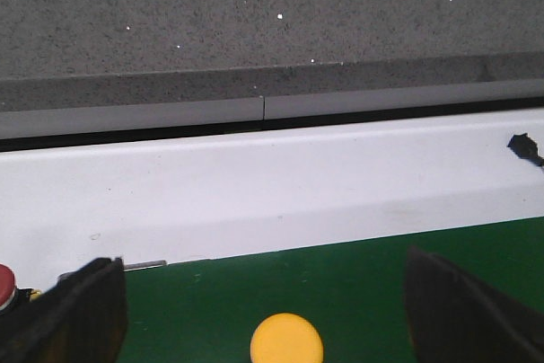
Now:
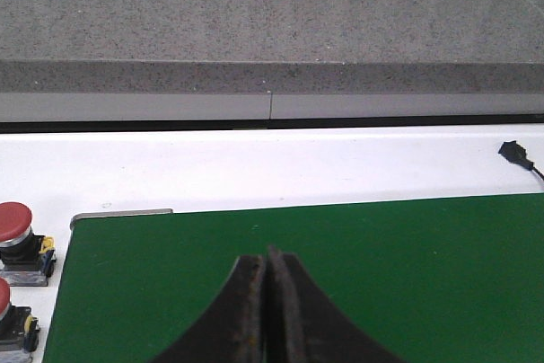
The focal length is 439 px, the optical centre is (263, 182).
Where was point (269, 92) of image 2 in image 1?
[262, 97]
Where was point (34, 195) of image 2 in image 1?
[17, 229]
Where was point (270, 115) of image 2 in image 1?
[264, 116]
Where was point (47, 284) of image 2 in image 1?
hidden
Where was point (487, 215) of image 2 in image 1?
[500, 246]
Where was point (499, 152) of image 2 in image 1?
[508, 146]
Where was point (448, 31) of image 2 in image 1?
[457, 12]
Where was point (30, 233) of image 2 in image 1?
[16, 292]
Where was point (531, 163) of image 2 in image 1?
[543, 159]
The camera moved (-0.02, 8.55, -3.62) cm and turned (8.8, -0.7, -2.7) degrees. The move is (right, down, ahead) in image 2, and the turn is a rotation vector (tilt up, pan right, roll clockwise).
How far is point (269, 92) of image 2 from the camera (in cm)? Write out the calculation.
In image 1: (262, 97)
Lens distortion: small
Without the rotation = (262, 97) rotated by (-8.8, 0.7, 2.7) degrees = (270, 166)
Shift in y = 166 − 92 = 74 px
Pixels from centre = 166 − 182 = -16 px
Depth = (focal length × move down − pixels from centre × move ahead) / shift = (439 × 8.55 − (-16) × (-3.62)) / 74 = (3753.45 − 57.92) / 74 = 3695.53 / 74 = 49.9 cm
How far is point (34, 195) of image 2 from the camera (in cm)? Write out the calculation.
In image 1: (17, 229)
Lens distortion: small
Without the rotation = (17, 229) rotated by (-8.8, 0.7, 2.7) degrees = (14, 286)
Shift in y = 286 − 195 = 91 px
Pixels from centre = 286 − 182 = 104 px
Depth = (focal length × move down − pixels from centre × move ahead) / shift = (439 × 8.55 − 104 × (-3.62)) / 91 = (3753.45 − (-376.48)) / 91 = 4129.93 / 91 = 45.4 cm
